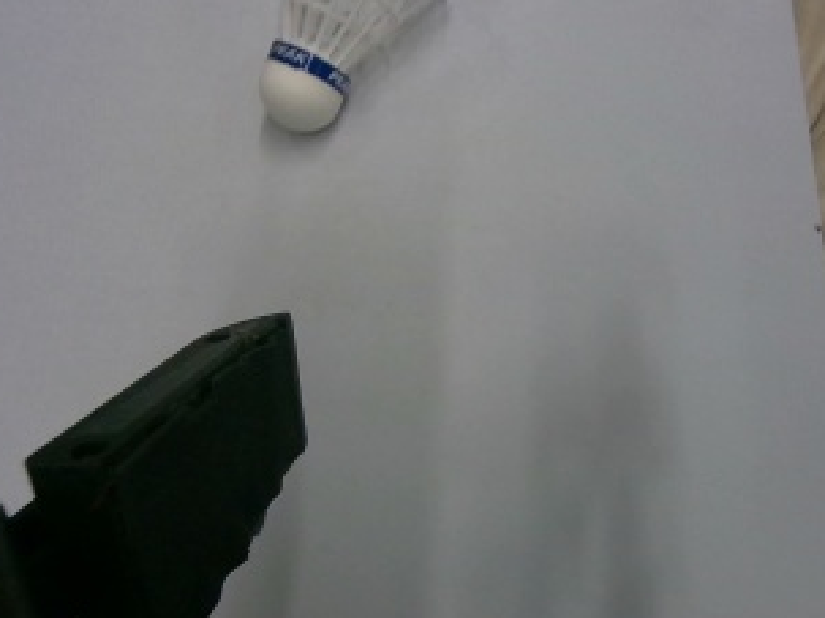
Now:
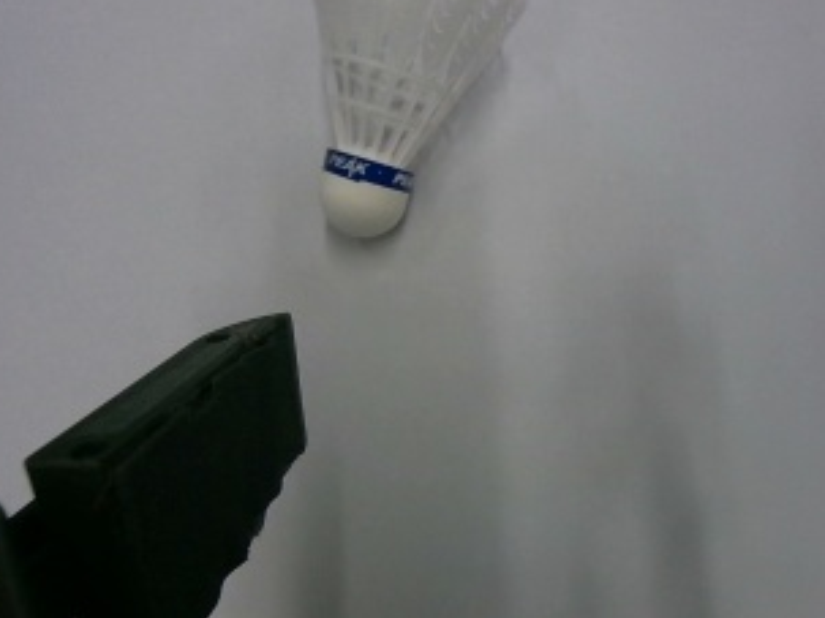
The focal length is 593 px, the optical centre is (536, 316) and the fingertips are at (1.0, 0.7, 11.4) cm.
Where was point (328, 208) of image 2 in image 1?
[268, 95]
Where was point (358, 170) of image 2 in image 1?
[298, 59]
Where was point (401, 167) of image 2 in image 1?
[340, 68]
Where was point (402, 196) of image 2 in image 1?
[338, 97]
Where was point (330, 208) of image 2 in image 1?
[270, 95]
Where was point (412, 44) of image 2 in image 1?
out of view
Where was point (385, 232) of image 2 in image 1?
[319, 129]
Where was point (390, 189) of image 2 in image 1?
[328, 85]
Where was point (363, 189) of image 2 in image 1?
[303, 79]
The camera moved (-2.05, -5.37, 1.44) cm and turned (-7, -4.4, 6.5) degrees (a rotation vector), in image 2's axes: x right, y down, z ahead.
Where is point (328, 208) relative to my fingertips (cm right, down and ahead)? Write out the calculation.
Same point in image 1: (268, 95)
Lens distortion: small
Corrected for the turn = (268, 95) rotated by (7, 4.4, -6.5) degrees = (282, 48)
Disparity in y = 48 - 208 = -160 px
Pixels from centre = 48 - 316 = -268 px
Depth = (focal length * move down - pixels from centre * move ahead) / disparity = (593 * (-5.37) - (-268) * 1.44) / (-160) = (-3184.41 - (-385.92)) / (-160) = -2798.49 / (-160) = 17.5 cm
Right of the camera = (x - centre x) * depth / focal length = (328 - 536) * 17.5 / 593 = -6.1 cm
Down from the camera = (y - centre y) * depth / focal length = (208 - 316) * 17.5 / 593 = -3.2 cm
From the fingertips = (right, down, depth) - fingertips = (-6.1, -3.2, 17.5) - (1.0, 0.7, 11.4) = (-7.1, -3.9, 6.1) cm
Between the fingers? no
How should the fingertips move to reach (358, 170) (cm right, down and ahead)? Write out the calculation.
Same point in image 1: (298, 59)
Lens distortion: small
Corrected for the turn = (298, 59) rotated by (7, 4.4, -6.5) degrees = (305, 5)
Disparity in y = 5 - 170 = -165 px
Pixels from centre = 5 - 316 = -311 px
Depth = (focal length * move down - pixels from centre * move ahead) / disparity = (593 * (-5.37) - (-311) * 1.44) / (-165) = (-3184.41 - (-447.84)) / (-165) = -2736.57 / (-165) = 16.6 cm
Right of the camera = (x - centre x) * depth / focal length = (358 - 536) * 16.6 / 593 = -5.0 cm
Down from the camera = (y - centre y) * depth / focal length = (170 - 316) * 16.6 / 593 = -4.1 cm
From the fingertips = (right, down, depth) - fingertips = (-5.0, -4.1, 16.6) - (1.0, 0.7, 11.4) = (-6.0, -4.8, 5.2) cm
Between the fingers? no
